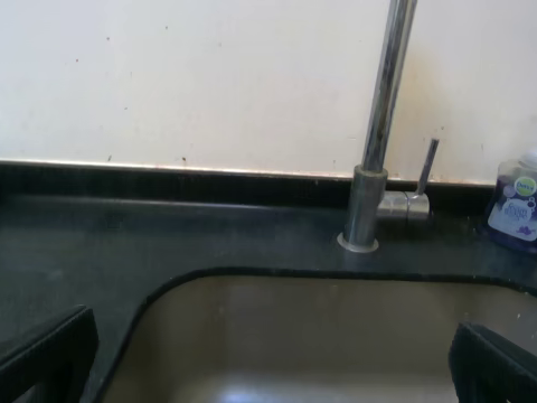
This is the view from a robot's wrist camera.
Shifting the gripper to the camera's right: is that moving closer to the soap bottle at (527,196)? yes
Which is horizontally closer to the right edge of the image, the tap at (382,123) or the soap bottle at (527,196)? the soap bottle
